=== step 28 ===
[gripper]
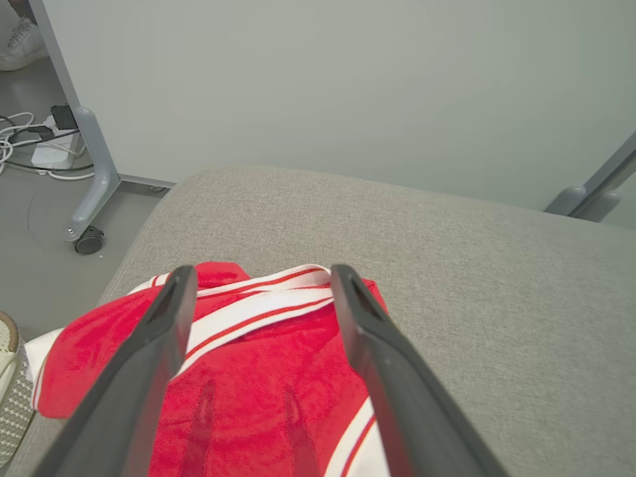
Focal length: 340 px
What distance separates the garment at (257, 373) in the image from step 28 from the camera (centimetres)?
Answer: 19.2 cm
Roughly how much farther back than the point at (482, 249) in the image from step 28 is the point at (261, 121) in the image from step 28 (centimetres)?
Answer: 26.1 cm
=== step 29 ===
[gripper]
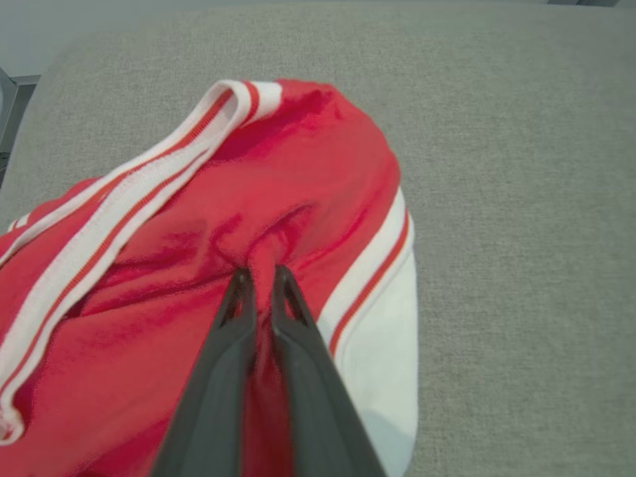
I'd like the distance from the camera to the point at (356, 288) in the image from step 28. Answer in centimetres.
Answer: 9.4 cm
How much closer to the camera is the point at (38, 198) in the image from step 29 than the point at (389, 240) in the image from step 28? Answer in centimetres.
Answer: 13.5 cm
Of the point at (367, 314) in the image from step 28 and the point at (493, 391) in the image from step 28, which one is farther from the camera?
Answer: the point at (493, 391) in the image from step 28
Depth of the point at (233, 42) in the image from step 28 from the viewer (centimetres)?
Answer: 49.9 cm
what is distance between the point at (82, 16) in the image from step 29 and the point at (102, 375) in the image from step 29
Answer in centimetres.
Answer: 57.0 cm
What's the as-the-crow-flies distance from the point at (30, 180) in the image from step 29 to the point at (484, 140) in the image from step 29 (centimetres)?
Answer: 28.6 cm
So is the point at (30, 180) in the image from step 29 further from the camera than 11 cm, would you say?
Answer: yes
